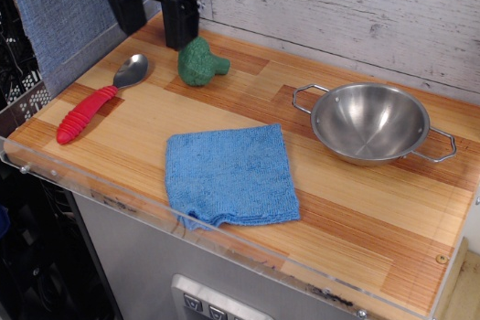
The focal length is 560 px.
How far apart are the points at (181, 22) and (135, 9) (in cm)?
6.9
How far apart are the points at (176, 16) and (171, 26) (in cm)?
1.3
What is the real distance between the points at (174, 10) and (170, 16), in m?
0.008
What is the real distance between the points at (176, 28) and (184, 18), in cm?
1.0
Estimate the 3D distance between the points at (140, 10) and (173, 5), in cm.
7.3
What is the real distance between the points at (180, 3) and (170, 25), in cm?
2.3
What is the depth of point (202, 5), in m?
0.435
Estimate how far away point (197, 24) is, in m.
0.461
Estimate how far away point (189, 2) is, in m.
0.429
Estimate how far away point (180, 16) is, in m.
0.433
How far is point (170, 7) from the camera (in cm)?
43.0
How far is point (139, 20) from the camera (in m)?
0.491
